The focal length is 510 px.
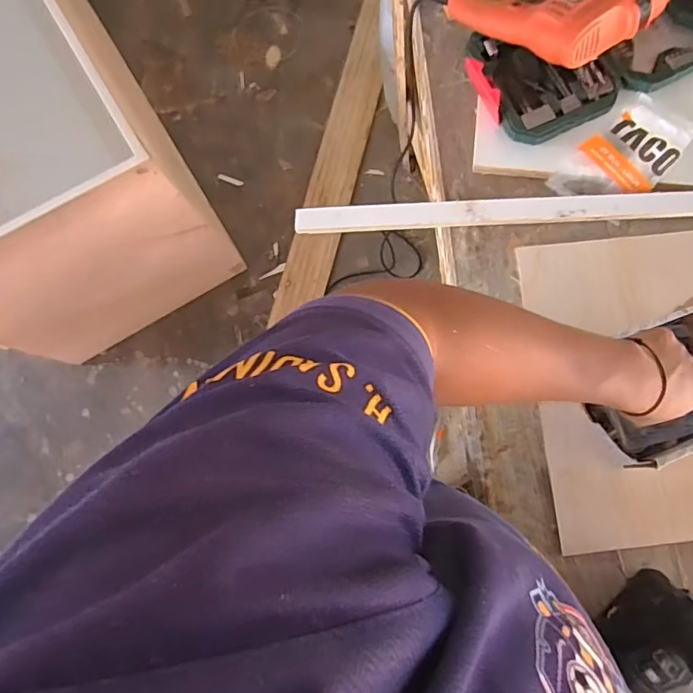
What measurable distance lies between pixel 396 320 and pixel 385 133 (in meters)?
1.44

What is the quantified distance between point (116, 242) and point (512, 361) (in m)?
1.06

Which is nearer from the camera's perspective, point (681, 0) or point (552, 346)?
point (552, 346)

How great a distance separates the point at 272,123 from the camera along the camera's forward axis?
1618 mm

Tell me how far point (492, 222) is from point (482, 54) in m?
0.22

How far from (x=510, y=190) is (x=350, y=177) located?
3.215 feet

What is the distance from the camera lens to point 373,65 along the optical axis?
5.226ft

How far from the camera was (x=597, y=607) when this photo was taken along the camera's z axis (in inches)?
20.64

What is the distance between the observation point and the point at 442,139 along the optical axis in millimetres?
641

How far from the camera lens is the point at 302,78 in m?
1.60

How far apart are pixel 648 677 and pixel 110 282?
4.161 ft

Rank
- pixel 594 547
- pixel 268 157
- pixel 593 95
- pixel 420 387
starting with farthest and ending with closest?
pixel 268 157
pixel 593 95
pixel 594 547
pixel 420 387

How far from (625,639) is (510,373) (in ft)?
1.15

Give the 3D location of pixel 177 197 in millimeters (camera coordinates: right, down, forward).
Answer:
(-326, -302, 1091)

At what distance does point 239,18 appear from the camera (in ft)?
5.48

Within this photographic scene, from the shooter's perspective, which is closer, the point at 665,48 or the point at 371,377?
the point at 371,377

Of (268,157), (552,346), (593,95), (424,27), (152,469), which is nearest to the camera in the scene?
(152,469)

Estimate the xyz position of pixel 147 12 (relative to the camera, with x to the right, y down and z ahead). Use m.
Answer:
(-0.628, -1.092, 1.772)

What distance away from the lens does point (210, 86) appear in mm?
1667

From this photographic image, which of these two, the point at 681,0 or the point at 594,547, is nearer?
the point at 594,547

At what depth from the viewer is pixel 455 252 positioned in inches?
23.97

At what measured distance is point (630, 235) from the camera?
0.60 metres

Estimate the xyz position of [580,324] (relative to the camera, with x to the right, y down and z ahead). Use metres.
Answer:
(0.274, -0.025, 0.559)
